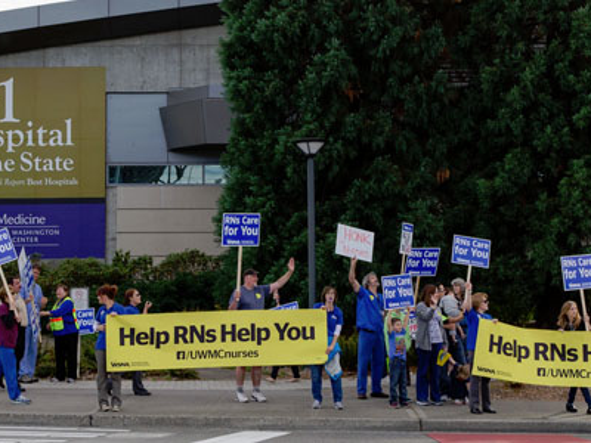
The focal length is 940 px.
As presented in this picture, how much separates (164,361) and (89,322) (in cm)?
385

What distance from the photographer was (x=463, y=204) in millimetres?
21812

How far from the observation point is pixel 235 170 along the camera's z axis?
74.6 ft

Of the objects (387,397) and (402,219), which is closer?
(387,397)

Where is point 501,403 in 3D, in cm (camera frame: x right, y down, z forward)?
(295, 261, 1342)

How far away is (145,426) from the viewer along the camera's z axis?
1198 centimetres

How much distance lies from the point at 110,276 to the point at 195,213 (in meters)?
4.20

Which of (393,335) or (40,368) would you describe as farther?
(40,368)

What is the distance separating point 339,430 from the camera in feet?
38.2

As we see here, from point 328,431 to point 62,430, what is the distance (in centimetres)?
324

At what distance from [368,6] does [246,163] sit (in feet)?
15.2

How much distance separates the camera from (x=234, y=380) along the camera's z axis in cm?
1716

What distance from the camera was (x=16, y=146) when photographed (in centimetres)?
3203

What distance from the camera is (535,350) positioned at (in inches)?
513

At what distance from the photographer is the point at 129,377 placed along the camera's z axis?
1707cm

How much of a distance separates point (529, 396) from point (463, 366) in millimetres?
1572

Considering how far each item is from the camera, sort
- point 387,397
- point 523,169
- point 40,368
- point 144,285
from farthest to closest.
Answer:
point 144,285
point 523,169
point 40,368
point 387,397

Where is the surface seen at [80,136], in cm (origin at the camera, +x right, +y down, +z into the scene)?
(-731, -289, 3208)

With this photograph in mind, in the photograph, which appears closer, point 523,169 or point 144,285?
point 523,169

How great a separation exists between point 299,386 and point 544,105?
30.8 ft

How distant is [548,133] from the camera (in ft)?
68.7

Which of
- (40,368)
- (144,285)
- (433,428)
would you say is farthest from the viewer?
(144,285)

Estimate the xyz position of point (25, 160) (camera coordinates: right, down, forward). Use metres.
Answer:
(-9.14, -2.08, 31.96)
